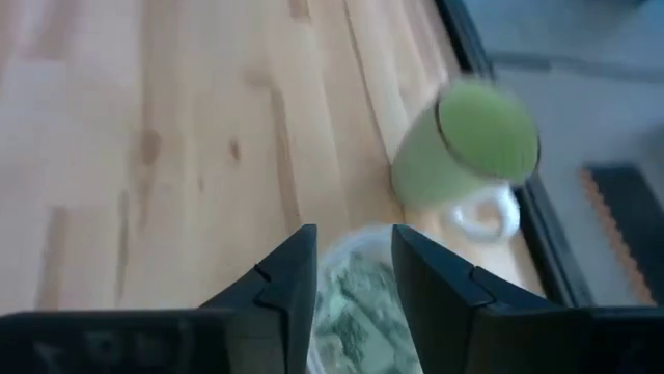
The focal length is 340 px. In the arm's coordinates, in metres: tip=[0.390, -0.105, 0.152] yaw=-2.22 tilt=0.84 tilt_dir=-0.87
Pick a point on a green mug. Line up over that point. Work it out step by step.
Green mug: pixel (469, 149)
Spot straight below the gripper: (290, 304)
Error right in the picture ~ 0.111 m
Error up in the picture ~ 0.099 m
Picture right, in the arm's axes = (cos(yaw), sin(yaw)) = (cos(-2.22), sin(-2.22)) = (-0.605, -0.797)
Picture up, in the arm's axes = (-sin(yaw), cos(yaw)) = (0.797, -0.605)
Move = error right * picture right + error up * picture up = 0.111 * (-0.605, -0.797) + 0.099 * (0.797, -0.605) = (0.012, -0.148) m
Target = tip + move = (0.390, -0.105) + (0.012, -0.148) = (0.402, -0.253) m
Distance to move = sqrt(0.012**2 + (-0.148)**2) = 0.148 m
Lined up before the move (within 0.02 m)? 0.148 >= 0.02, so no
